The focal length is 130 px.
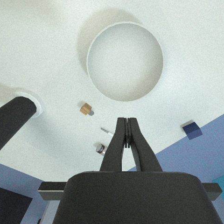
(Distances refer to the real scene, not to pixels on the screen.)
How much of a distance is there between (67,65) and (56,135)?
26.4 centimetres

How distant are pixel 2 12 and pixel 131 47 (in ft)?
0.94

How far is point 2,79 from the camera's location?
1.242 ft

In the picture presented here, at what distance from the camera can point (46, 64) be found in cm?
34.9

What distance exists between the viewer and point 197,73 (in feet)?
1.11

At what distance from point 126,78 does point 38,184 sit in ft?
7.20

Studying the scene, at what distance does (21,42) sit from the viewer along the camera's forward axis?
0.32 m

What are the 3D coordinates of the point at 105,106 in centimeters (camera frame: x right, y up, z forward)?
(-1.8, 1.6, 40.9)

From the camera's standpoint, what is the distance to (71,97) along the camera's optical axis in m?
0.40

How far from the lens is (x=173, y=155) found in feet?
4.87

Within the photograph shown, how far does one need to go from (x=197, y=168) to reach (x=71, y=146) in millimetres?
1790

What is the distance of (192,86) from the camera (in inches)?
14.09

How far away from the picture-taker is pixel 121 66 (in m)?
0.34

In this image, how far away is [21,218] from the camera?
190.7cm

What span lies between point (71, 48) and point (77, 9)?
3.18 inches

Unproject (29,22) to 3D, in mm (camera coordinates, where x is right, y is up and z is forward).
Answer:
(-183, 199, 301)

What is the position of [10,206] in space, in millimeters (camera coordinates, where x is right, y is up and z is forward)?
(-1406, -1319, 1915)
